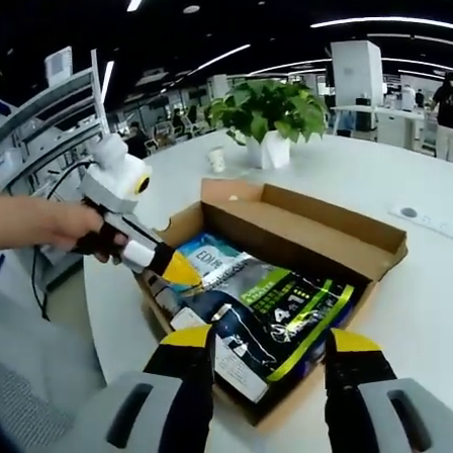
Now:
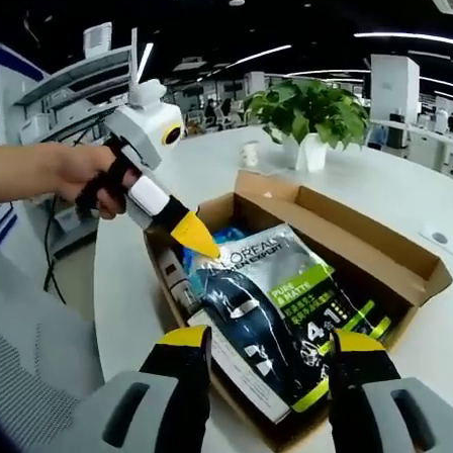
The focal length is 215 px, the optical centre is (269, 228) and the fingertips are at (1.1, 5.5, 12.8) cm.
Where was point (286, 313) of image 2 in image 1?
[255, 307]
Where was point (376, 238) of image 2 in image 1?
[341, 222]
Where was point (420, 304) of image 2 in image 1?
[378, 279]
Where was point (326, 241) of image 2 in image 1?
[290, 234]
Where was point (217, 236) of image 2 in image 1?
[193, 243]
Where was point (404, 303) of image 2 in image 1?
[364, 279]
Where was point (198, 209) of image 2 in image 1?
[170, 222]
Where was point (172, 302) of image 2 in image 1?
[157, 310]
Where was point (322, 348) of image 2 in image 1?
[289, 325]
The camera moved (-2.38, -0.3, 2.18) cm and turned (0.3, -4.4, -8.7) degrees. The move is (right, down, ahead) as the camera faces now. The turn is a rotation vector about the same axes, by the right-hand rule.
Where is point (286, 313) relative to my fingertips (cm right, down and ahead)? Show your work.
In image 1: (255, 307)
Lens distortion: too large to triangulate
Depth ≈ 15.7 cm
Right of the camera ≈ 1.3 cm
Down from the camera ≈ 6.5 cm
Offset = (right, down, depth) - fingertips = (1.3, 6.5, 15.7) - (1.1, 5.5, 12.8) = (0.2, 1.0, 2.9) cm
Between the fingers? no
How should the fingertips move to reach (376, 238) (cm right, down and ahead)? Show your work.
In image 1: (341, 222)
Lens distortion: too large to triangulate
Depth ≈ 30.6 cm
Right of the camera ≈ 16.8 cm
Down from the camera ≈ 1.4 cm
Offset = (right, down, depth) - fingertips = (16.8, 1.4, 30.6) - (1.1, 5.5, 12.8) = (15.7, -4.1, 17.8) cm
Between the fingers? no
